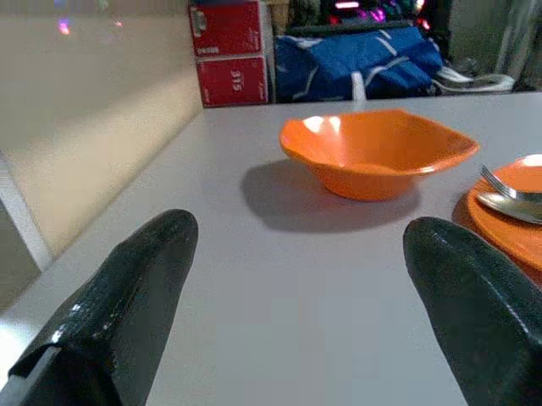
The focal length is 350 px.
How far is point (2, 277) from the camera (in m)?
0.27
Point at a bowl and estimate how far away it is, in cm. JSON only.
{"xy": [371, 156], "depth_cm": 41.9}
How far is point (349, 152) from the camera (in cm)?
42.2
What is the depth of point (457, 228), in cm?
8.5
